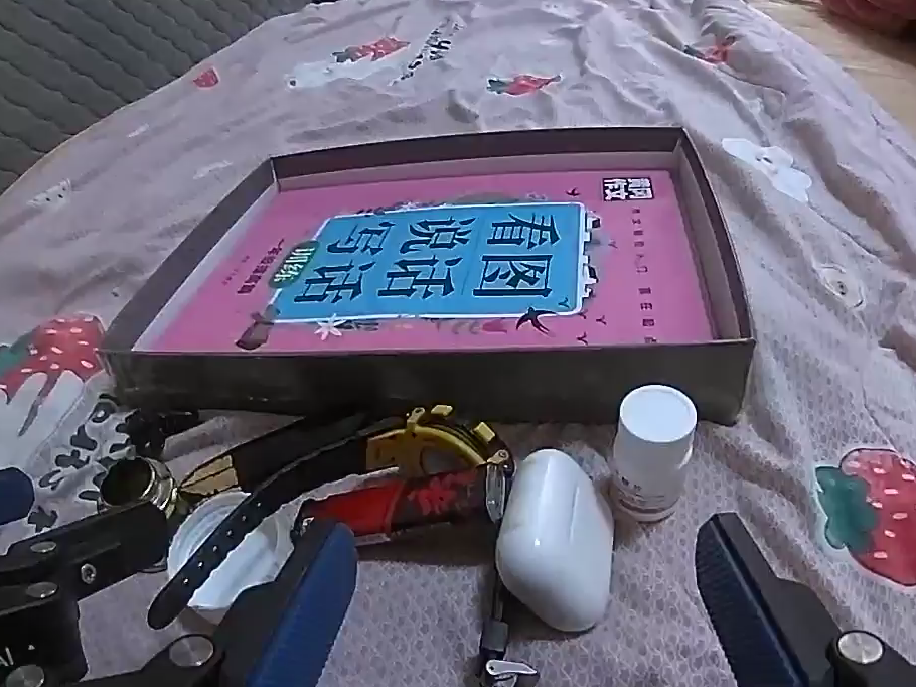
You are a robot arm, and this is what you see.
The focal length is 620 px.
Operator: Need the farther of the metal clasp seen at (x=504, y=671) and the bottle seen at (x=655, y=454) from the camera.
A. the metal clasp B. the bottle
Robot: B
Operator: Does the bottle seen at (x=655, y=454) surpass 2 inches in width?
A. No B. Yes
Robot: A
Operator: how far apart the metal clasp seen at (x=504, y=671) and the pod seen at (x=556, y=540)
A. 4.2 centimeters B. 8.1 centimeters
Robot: A
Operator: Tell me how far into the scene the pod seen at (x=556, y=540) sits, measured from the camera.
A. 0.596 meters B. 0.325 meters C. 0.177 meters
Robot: C
